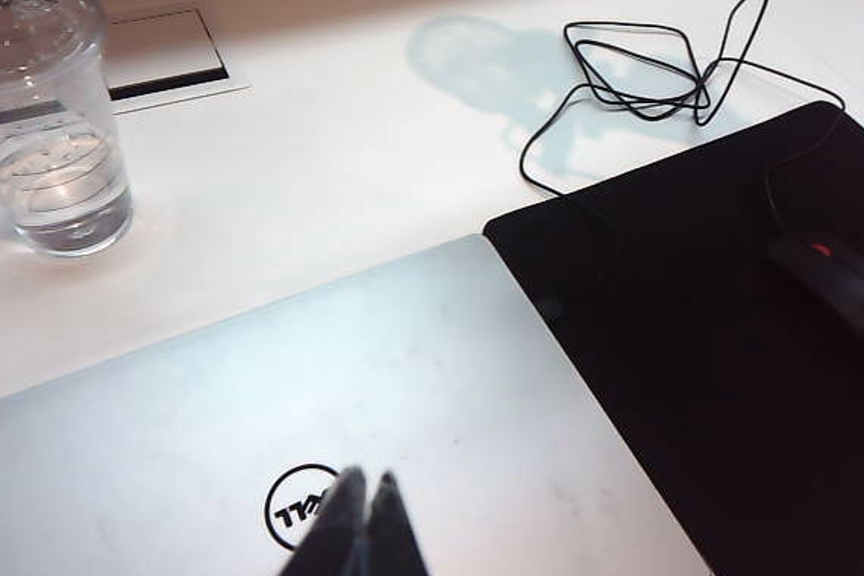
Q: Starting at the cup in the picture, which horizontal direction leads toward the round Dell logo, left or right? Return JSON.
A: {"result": "right"}
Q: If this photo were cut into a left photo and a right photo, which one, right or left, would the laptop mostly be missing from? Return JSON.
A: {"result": "right"}
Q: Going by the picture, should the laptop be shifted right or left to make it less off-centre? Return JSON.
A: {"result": "right"}
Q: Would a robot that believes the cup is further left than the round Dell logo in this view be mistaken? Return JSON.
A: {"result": "no"}
